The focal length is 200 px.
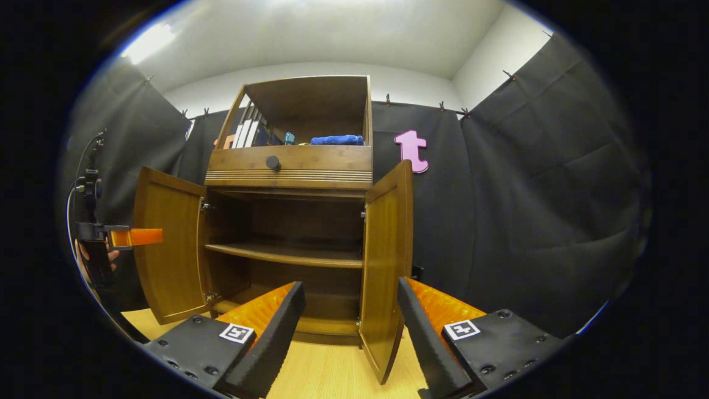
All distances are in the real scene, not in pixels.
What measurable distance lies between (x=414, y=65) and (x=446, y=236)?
201.1 centimetres

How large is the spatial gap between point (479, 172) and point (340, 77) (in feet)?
2.642

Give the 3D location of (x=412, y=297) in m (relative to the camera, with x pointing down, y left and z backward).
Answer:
(0.079, -0.042, -0.119)

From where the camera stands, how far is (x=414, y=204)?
84.2 centimetres

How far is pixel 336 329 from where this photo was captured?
43.1 cm

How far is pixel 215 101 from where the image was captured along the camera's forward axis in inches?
52.76

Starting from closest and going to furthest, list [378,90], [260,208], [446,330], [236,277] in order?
[446,330] < [236,277] < [260,208] < [378,90]

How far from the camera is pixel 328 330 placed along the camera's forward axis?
1.386 feet

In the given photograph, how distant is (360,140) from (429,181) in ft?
1.580

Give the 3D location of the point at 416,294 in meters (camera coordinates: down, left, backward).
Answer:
(0.078, -0.046, -0.122)

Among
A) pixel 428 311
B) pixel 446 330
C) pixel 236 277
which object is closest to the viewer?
pixel 446 330

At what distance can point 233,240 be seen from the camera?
579mm

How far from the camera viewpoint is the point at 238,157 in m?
0.495

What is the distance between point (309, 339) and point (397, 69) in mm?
2477

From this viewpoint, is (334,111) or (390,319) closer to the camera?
(390,319)

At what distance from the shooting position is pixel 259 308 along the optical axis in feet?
0.320

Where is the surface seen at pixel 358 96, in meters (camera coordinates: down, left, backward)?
(-0.468, -0.018, -0.687)

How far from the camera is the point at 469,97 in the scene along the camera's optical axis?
141.2 centimetres

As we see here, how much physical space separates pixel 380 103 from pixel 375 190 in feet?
2.809

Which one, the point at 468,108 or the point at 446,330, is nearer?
the point at 446,330

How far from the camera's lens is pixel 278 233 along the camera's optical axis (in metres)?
0.702

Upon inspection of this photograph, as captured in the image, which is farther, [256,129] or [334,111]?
[334,111]

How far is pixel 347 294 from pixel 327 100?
877 mm
